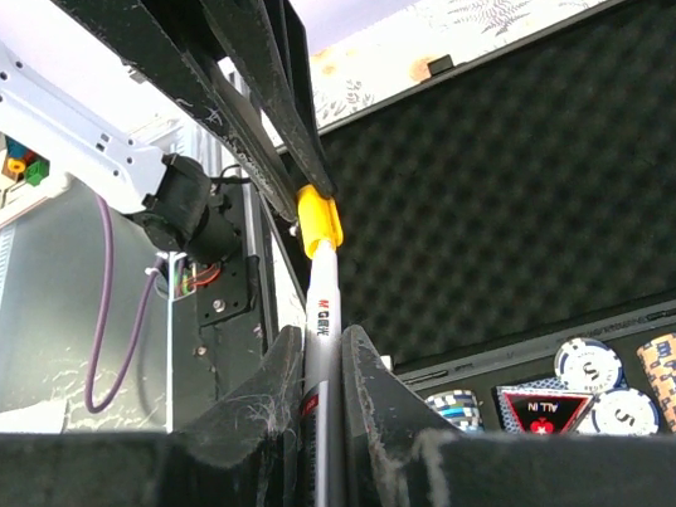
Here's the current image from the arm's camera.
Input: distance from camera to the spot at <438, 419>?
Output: 8.5 cm
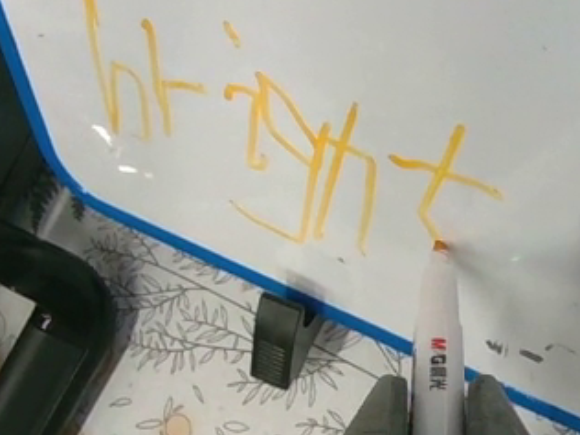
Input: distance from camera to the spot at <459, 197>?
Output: 17.1 cm
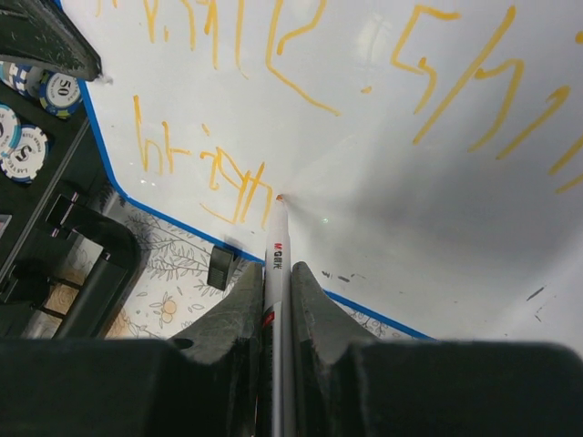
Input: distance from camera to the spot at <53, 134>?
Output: 25.8 cm
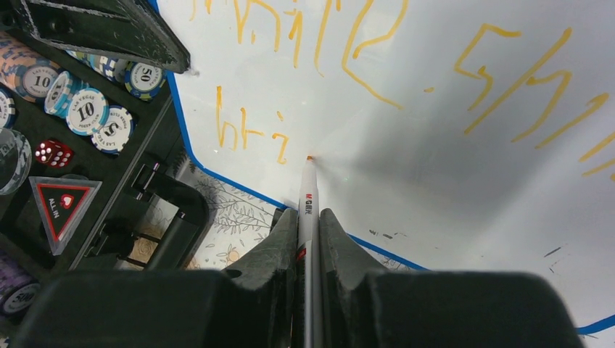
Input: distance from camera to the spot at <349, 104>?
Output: 14.8 cm
